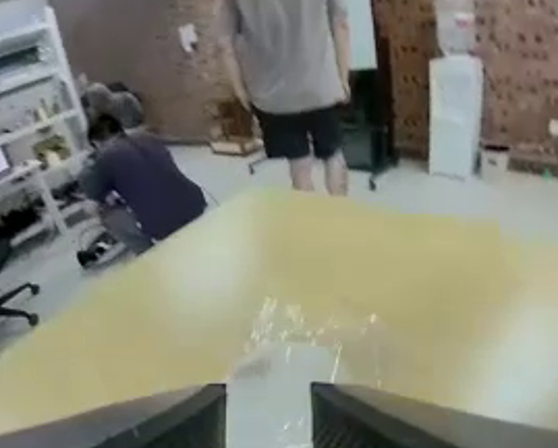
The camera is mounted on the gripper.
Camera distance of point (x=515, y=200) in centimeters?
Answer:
180.3 cm.
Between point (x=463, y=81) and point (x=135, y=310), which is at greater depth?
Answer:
Point (x=463, y=81).
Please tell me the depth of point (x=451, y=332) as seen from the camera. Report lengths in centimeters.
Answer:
25.6 cm.
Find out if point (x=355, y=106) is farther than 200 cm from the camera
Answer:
Yes.
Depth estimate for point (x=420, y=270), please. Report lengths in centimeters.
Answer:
33.8 cm.
